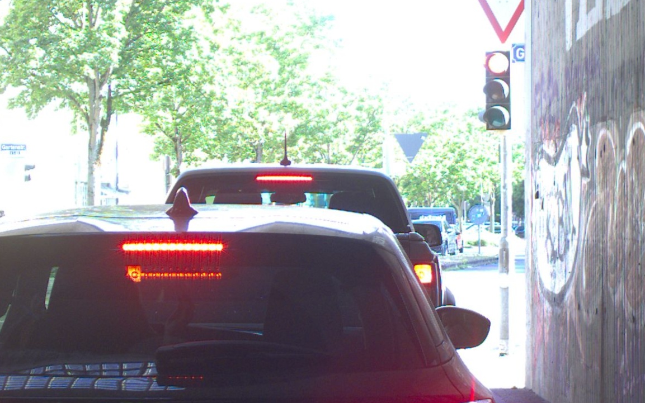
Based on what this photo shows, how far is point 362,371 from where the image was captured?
4529mm

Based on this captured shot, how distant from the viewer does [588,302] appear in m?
13.2

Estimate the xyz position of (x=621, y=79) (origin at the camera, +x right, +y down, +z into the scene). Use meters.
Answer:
(1.83, -0.74, 11.76)

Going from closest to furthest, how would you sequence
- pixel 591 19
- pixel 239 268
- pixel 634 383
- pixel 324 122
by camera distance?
pixel 239 268, pixel 634 383, pixel 591 19, pixel 324 122

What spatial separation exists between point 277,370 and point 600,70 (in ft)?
28.4

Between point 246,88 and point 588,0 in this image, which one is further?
point 246,88

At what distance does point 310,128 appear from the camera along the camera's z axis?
78.3 meters

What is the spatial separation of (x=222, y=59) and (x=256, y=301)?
53.8 m

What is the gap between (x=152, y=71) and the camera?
60.2 meters

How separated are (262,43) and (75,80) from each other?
16374 millimetres

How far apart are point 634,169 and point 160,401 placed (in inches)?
289

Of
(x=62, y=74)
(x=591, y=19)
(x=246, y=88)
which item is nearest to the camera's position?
(x=591, y=19)

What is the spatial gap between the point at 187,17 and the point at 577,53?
43.2m

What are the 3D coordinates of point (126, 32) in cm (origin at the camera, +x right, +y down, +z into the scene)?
(-556, -477, 5449)

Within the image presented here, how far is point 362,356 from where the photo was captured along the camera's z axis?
4508 mm

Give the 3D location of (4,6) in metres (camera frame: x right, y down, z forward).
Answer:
(-9.94, -6.05, 60.37)

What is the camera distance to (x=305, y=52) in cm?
7789

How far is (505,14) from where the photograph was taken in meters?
19.7

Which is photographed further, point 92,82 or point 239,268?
point 92,82

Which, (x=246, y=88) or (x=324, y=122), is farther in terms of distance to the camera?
(x=324, y=122)

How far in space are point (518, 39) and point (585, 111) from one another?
249 inches

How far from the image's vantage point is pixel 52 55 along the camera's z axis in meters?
53.5

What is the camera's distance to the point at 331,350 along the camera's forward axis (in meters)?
4.55
